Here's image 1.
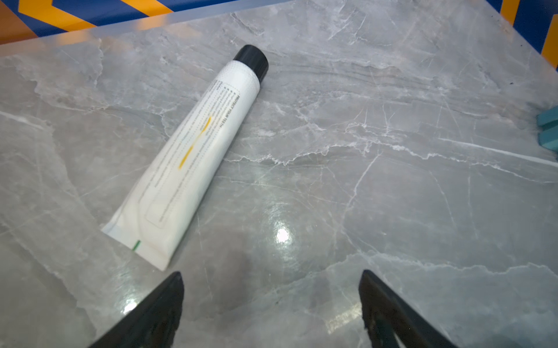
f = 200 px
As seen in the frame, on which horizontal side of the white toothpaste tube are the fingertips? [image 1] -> right
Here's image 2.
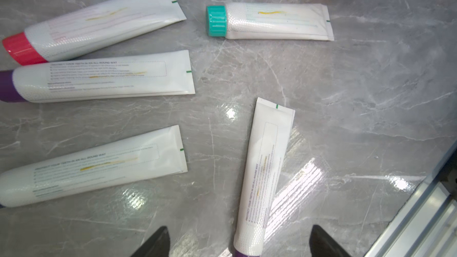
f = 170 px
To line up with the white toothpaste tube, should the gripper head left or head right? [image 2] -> left
